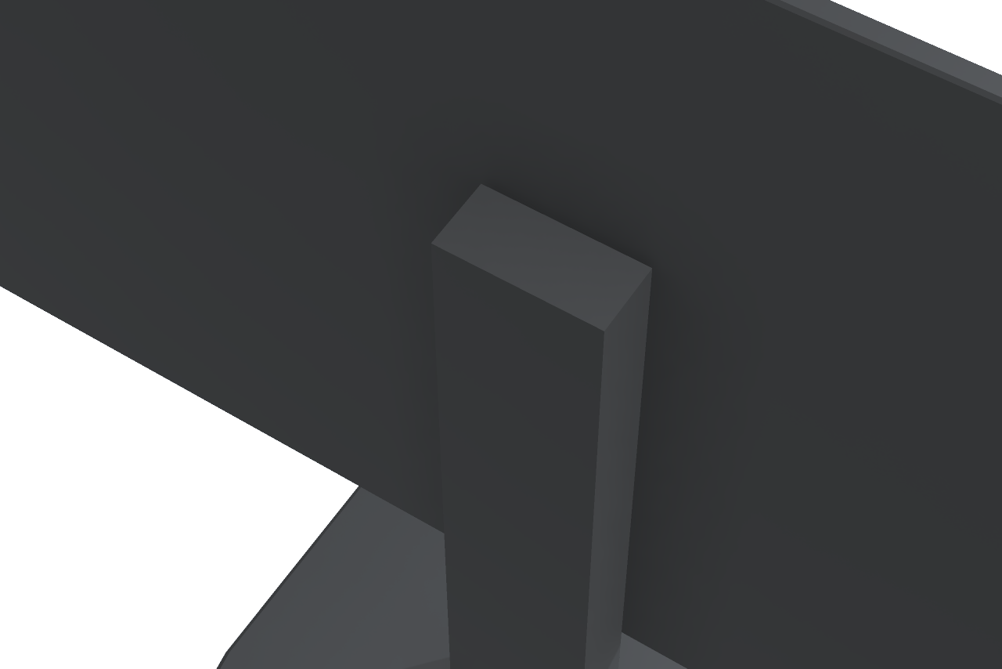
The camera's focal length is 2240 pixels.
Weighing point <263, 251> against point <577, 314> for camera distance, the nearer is point <577, 314>.
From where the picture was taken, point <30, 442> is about ninety-one centimetres away.
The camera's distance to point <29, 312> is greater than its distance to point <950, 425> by thirty-six centimetres.
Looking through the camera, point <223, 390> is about eighty-one centimetres away.
